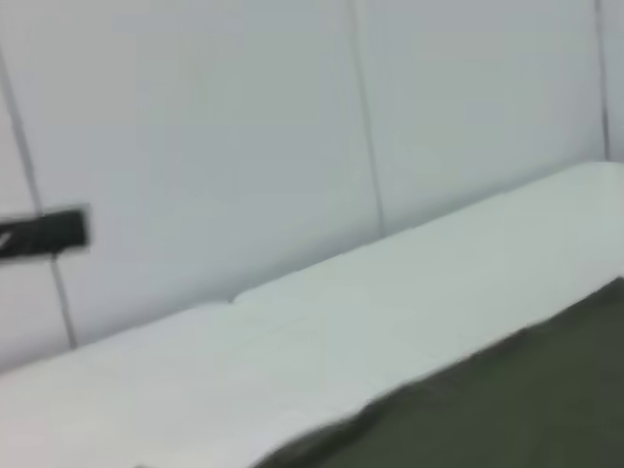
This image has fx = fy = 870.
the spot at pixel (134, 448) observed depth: 650 millimetres.
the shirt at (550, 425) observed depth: 588 millimetres.
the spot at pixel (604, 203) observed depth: 1007 millimetres.
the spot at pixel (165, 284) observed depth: 903 millimetres.
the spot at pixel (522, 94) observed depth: 1107 millimetres.
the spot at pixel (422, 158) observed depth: 1046 millimetres.
